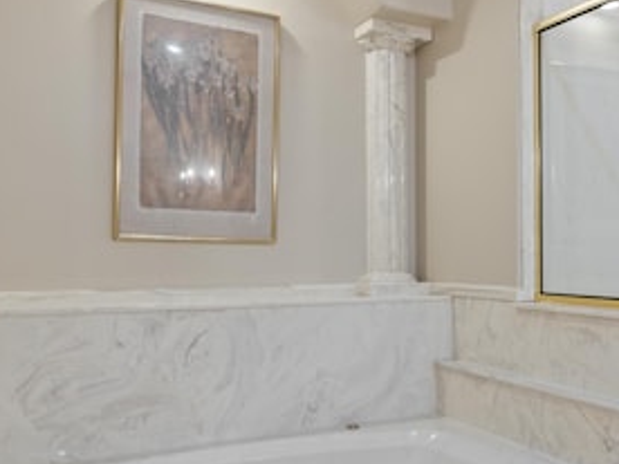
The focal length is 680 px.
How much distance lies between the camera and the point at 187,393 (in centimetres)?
216

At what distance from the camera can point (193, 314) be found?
7.16 ft

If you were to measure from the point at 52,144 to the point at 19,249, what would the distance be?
36 centimetres

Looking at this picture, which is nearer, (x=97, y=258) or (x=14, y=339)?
(x=14, y=339)

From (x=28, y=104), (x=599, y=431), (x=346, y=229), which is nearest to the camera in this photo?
(x=599, y=431)

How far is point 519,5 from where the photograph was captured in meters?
2.33

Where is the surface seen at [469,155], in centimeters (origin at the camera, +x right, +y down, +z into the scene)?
(61, -28, 253)

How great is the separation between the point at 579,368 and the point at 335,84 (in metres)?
1.47

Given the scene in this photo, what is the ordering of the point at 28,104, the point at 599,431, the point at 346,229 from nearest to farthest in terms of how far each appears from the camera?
the point at 599,431 → the point at 28,104 → the point at 346,229

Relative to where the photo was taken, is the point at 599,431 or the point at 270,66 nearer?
the point at 599,431

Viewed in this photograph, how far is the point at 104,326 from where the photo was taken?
2.08 m

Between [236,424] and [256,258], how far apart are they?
652 mm

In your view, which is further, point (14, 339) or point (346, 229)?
point (346, 229)

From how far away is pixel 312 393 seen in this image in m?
2.34

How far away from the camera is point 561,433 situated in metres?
1.97

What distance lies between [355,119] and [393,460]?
1356 mm

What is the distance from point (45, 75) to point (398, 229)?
136 centimetres

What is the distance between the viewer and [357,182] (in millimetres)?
2777

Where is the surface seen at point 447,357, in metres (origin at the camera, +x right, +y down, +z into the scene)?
(0.54, 0.49, 2.56)

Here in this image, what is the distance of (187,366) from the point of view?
2.17 metres

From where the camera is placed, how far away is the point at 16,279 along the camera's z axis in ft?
7.46

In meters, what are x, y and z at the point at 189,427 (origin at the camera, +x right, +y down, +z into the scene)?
(-0.37, 0.62, 2.16)

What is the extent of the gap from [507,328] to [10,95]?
1.81 m
